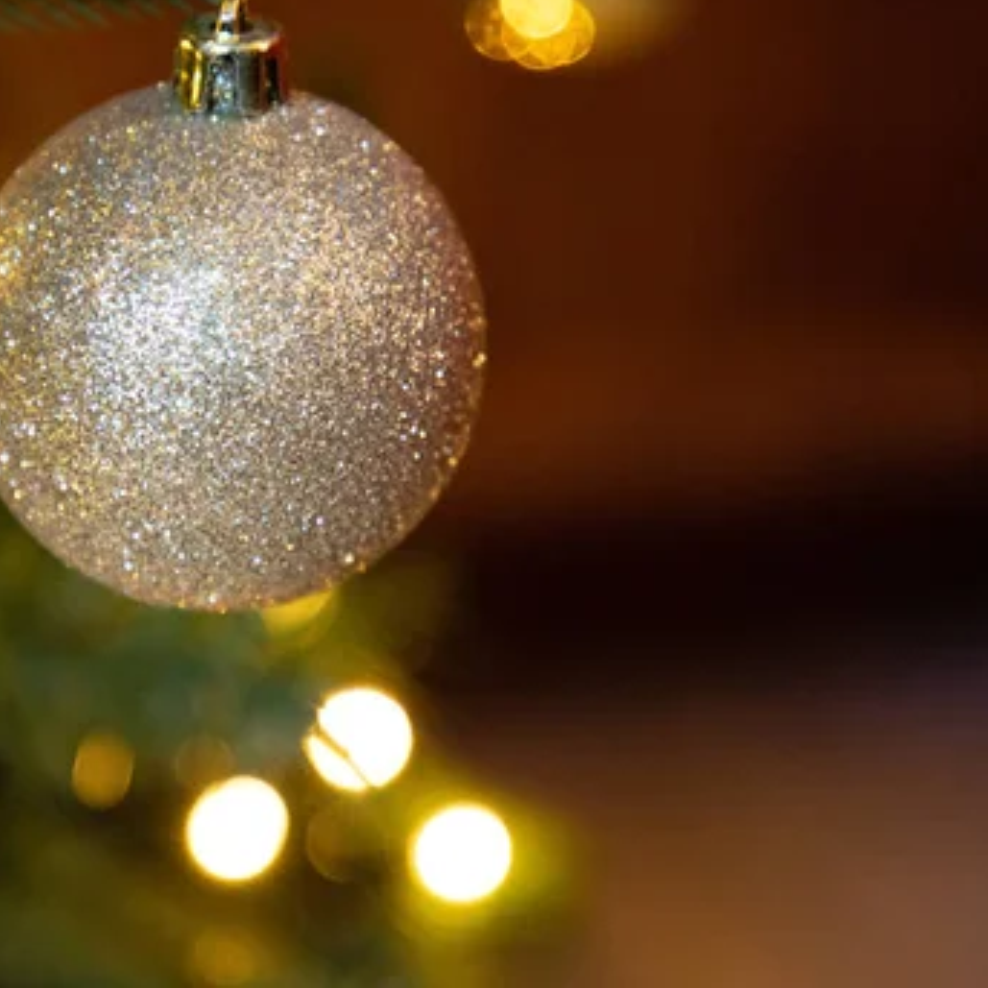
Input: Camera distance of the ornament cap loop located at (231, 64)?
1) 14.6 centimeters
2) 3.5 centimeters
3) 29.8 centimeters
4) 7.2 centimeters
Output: 3)
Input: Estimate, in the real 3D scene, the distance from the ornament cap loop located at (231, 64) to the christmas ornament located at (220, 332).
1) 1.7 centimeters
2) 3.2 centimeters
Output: 2)
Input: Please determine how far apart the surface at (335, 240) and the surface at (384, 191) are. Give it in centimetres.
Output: 1.1 centimeters.
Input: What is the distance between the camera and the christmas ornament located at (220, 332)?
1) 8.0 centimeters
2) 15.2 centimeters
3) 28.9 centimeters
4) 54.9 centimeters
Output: 3)
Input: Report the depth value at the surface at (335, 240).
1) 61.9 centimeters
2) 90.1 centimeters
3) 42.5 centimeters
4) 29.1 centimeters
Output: 4)
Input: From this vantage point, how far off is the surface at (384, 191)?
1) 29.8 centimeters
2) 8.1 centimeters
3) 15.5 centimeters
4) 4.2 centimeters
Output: 1)
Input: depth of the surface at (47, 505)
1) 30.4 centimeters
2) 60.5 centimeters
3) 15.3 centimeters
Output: 1)
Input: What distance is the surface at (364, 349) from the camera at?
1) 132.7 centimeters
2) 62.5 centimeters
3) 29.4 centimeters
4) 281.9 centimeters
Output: 3)
